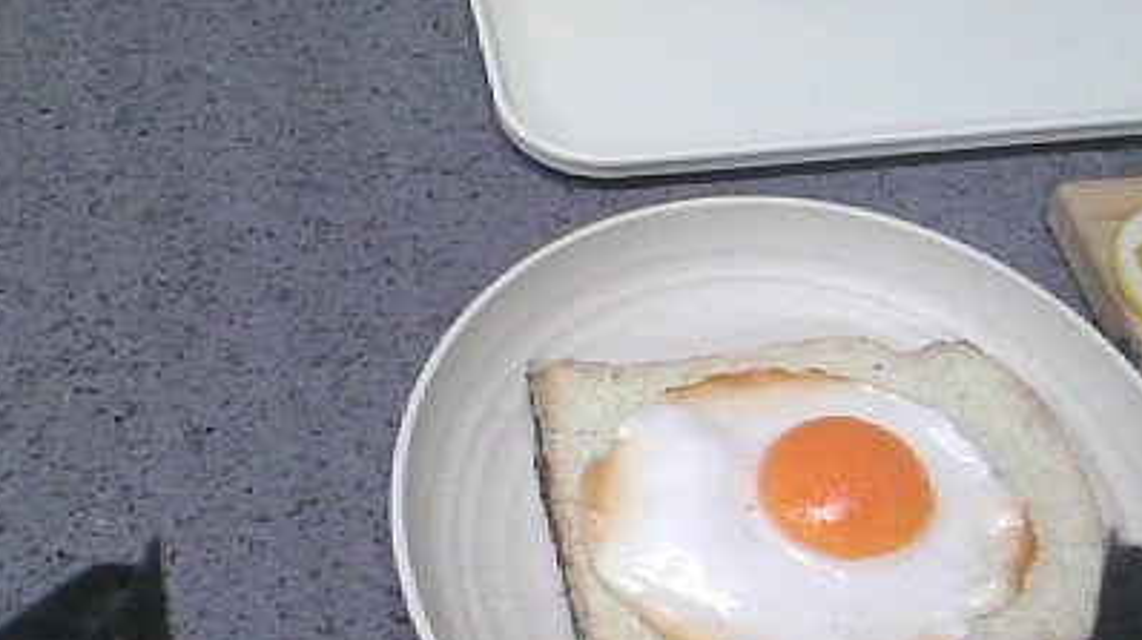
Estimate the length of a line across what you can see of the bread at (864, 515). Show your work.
Actual size ≈ 13.3 cm
Endpoints: (564, 576), (1081, 472)
Size in the image = √((1081 - 564)² + (576 - 472)²) = 527 px
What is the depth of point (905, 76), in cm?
48.0
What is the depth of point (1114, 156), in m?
0.467
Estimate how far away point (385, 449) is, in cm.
36.0
